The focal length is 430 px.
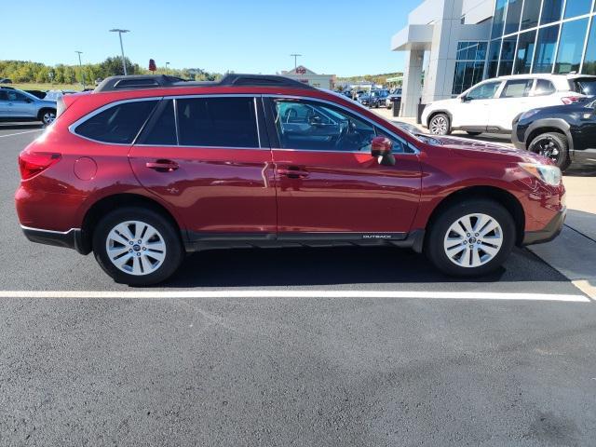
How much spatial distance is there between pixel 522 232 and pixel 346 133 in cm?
186

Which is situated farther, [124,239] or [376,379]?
[124,239]

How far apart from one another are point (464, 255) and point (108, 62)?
8776 centimetres

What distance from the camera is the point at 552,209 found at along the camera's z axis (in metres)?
3.88

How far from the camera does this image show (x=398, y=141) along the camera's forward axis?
12.2 ft

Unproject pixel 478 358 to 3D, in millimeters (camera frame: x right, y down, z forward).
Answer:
(1197, 894, 2842)

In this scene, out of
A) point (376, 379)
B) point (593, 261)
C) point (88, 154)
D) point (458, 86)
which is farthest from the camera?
point (458, 86)

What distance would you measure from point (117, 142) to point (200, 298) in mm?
1499

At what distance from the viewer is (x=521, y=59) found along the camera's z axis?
17.7 meters

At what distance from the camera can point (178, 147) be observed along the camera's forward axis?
3.60 meters

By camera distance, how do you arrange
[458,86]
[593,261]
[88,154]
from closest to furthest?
[88,154], [593,261], [458,86]

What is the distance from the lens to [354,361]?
111 inches

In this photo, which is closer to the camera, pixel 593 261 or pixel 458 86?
pixel 593 261

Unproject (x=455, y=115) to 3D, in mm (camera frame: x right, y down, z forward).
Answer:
(4830, -3320, 13094)

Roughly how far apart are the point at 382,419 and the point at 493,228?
2.27 m

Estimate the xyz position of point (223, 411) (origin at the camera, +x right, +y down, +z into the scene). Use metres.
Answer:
(-0.41, 1.05, 2.39)

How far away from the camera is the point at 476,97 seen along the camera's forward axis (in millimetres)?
12719

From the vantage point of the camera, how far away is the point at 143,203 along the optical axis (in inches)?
146

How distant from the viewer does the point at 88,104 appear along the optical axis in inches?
144

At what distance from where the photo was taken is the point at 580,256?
4508 mm

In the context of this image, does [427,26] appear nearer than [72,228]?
No

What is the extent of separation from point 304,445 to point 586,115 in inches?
322

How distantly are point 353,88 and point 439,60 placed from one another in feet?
152
